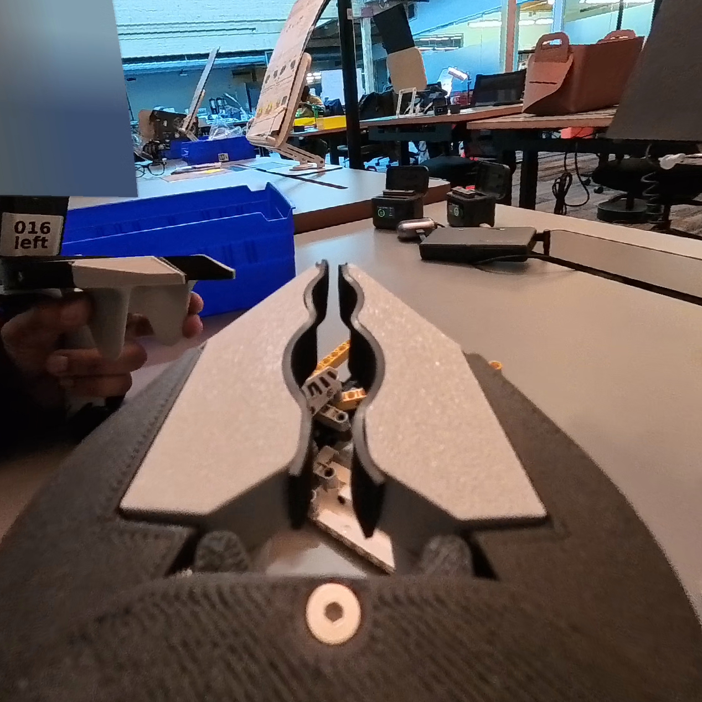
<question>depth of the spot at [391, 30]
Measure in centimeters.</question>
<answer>The spot at [391, 30] sits about 239.8 centimetres away.</answer>
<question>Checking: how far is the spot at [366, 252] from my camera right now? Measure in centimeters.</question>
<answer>I'd say 61.8 centimetres.</answer>
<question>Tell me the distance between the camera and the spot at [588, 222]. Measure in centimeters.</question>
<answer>It's 64.0 centimetres away.</answer>
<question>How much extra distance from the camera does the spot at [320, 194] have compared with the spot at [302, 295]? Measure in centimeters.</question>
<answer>Approximately 78.5 centimetres.</answer>
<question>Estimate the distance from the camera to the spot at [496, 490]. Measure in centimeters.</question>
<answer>7.1 centimetres from the camera.</answer>
